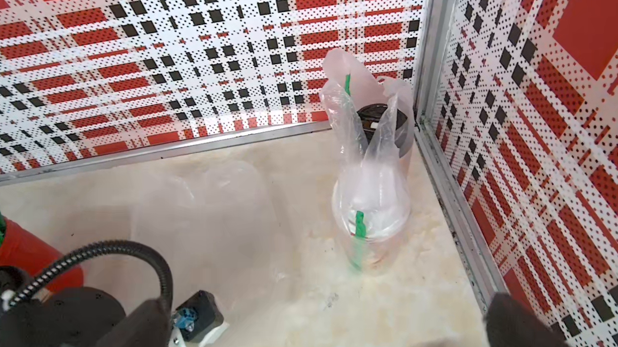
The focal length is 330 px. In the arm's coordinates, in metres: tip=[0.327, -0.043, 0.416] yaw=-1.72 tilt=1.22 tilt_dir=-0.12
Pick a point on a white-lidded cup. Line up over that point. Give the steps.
White-lidded cup: at (373, 224)
Where the gripper would land: below the image
Error right in the image: about 0.038 m
Error up in the image: about 0.141 m
Image right, in the arm's axes = (cos(yaw), sin(yaw)) = (cos(-1.72), sin(-1.72)) = (-0.149, -0.989)
Image up, in the arm's axes = (-sin(yaw), cos(yaw)) = (0.989, -0.149)
Move = error right * image right + error up * image up = 0.038 * (-0.149, -0.989) + 0.141 * (0.989, -0.149) = (0.134, -0.059) m
Goal = tip + move = (0.327, -0.043) + (0.134, -0.059) = (0.461, -0.102) m
Distance to move = sqrt(0.134^2 + (-0.059)^2) = 0.146 m
Lined up before moving (within 0.02 m)? 0.146 >= 0.02, so no
